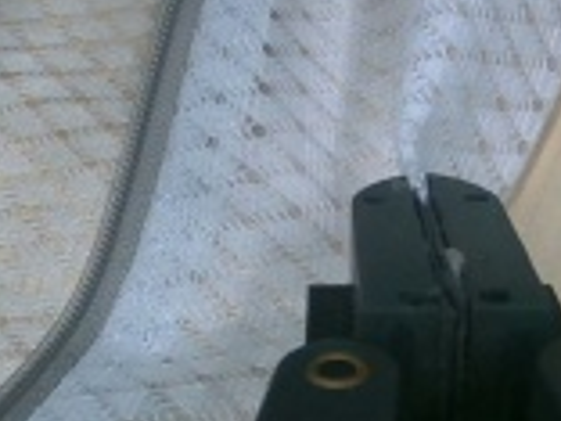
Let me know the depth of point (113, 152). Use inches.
Looks like 4.1 inches.
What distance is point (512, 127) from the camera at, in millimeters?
The depth is 98 millimeters.
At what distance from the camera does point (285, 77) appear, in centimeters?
That's 10.8 centimeters.
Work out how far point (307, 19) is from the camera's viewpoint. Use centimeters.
Around 11.6 centimeters.
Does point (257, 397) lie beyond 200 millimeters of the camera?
no
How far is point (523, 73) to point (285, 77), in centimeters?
I'd say 3.2 centimeters.
